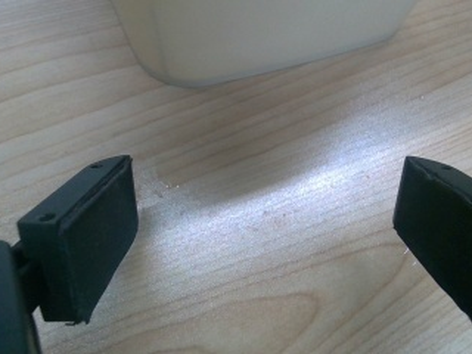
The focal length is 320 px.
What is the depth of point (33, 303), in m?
0.064
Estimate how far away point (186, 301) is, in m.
0.108
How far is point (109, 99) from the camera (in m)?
0.135
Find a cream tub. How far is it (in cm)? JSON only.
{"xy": [258, 36], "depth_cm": 12.7}
